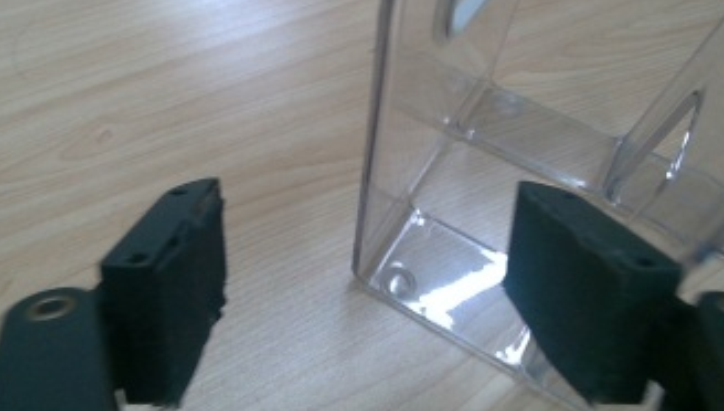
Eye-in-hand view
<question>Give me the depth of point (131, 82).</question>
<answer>roughly 26.1 cm</answer>
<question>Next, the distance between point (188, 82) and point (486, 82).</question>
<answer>roughly 16.7 cm</answer>
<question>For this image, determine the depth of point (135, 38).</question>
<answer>roughly 28.1 cm</answer>
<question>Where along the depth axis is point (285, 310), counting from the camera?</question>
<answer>roughly 19.7 cm</answer>
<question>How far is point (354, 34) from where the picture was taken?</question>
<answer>roughly 29.3 cm</answer>
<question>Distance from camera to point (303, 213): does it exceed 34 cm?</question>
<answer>no</answer>
